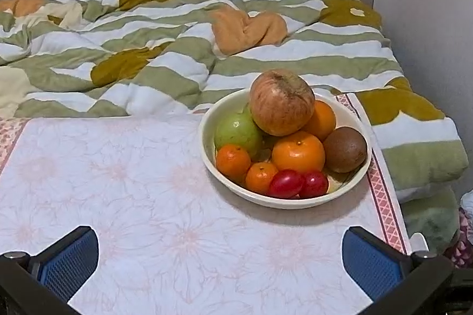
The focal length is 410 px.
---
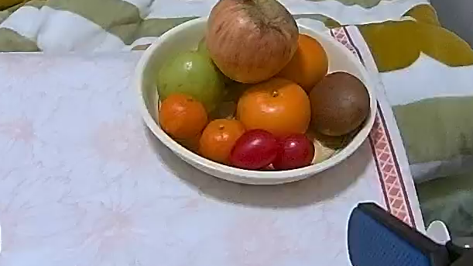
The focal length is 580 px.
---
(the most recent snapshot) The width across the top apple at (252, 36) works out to 2.8 inches.
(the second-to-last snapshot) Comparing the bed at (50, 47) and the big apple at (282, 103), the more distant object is the bed.
